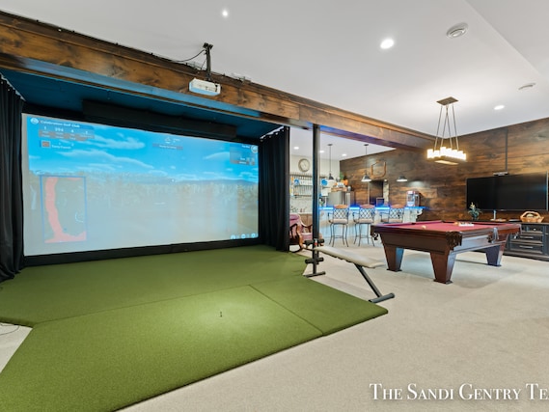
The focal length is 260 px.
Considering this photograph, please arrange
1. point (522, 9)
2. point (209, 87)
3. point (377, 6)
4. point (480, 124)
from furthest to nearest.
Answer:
point (480, 124) → point (209, 87) → point (377, 6) → point (522, 9)

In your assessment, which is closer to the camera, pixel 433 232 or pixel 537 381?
pixel 537 381

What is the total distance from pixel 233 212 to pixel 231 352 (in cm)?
475

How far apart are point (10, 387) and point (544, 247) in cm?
787

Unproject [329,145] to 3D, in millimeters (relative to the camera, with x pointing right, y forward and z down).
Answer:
(1786, 8412, -1974)

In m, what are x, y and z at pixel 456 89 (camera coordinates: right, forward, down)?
(3.02, 4.28, -1.93)

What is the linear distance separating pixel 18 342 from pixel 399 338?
3.11 meters

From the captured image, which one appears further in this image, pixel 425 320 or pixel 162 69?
pixel 162 69

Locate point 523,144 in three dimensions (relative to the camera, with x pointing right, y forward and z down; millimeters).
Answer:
(5685, 5890, -1410)

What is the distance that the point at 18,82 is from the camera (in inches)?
150

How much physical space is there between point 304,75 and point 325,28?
3.41 ft

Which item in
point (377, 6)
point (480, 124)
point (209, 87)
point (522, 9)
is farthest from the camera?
point (480, 124)

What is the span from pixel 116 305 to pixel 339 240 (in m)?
6.32

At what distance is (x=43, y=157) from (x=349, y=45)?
5.33 m

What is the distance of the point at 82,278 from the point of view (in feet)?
12.5

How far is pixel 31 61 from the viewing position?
2800 mm

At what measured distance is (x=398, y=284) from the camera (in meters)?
3.58

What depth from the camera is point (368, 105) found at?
500 centimetres

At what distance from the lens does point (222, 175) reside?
6.34 m

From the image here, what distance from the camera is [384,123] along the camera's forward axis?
594 cm

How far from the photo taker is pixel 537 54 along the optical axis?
2.74m

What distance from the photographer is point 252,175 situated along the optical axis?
6.83 meters

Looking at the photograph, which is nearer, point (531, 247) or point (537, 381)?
point (537, 381)
